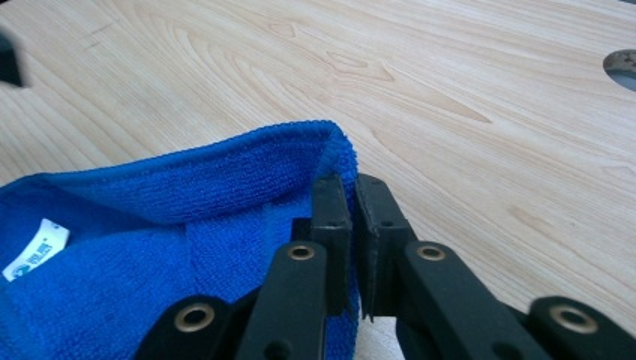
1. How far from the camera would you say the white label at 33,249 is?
About 17.6 cm from the camera.
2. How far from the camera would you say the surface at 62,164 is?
About 21.8 cm from the camera.
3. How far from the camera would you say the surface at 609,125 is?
About 19.9 cm from the camera.
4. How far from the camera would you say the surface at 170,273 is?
About 14.4 cm from the camera.
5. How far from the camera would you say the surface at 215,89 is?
About 24.8 cm from the camera.
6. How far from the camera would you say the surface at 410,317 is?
About 7.0 cm from the camera.
